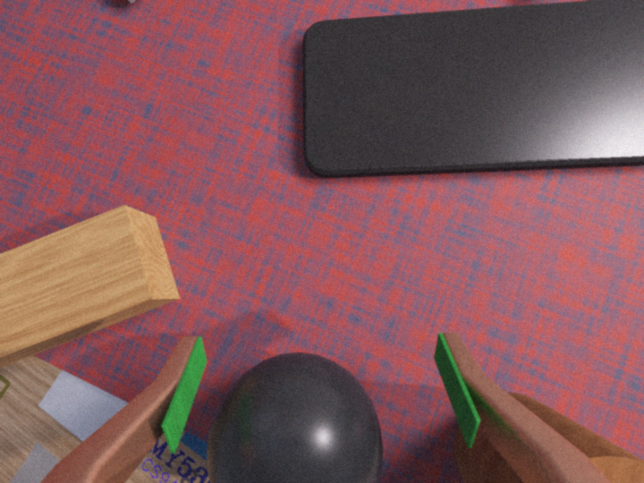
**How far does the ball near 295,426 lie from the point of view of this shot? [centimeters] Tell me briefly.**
The ball near 295,426 appears at a camera distance of 9.7 centimeters.

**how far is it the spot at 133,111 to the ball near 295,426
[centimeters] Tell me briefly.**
The spot at 133,111 and the ball near 295,426 sit about 16.1 centimeters from each other.

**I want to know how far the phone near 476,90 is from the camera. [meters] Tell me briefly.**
In this image, the depth of the phone near 476,90 is roughly 0.154 meters.

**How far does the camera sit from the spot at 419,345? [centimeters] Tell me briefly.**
In this image, the depth of the spot at 419,345 is roughly 14.8 centimeters.

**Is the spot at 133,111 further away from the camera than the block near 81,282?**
Yes.

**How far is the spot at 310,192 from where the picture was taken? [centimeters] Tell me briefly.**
The spot at 310,192 sits 16.2 centimeters from the camera.

